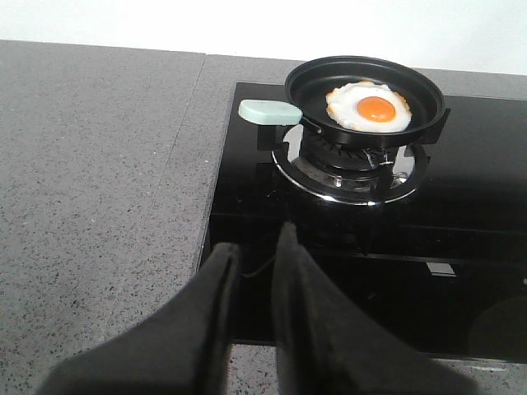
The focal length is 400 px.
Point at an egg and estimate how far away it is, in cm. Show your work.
Location: (365, 106)
Endpoints: (328, 106), (408, 106)
Size in the image = 408 - 328 = 80 px
Actual size ≈ 8.7 cm
Distance from the camera = focal length · actual size / size in the image = 400 · 8.7 / 80 = 43.5 cm
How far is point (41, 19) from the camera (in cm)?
67.2
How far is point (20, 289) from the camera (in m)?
0.331
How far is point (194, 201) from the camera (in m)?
0.417
